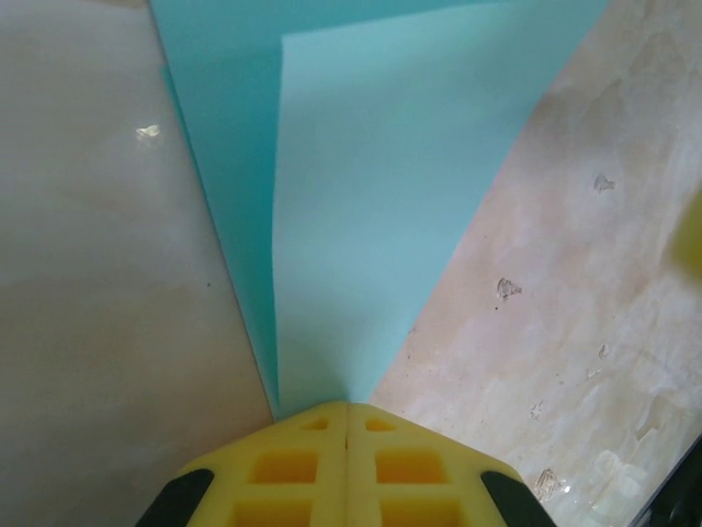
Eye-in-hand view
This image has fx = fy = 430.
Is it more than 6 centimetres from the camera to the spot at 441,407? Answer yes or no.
yes
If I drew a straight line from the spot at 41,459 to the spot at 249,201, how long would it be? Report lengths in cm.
4.9
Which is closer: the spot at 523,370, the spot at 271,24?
spot at 271,24
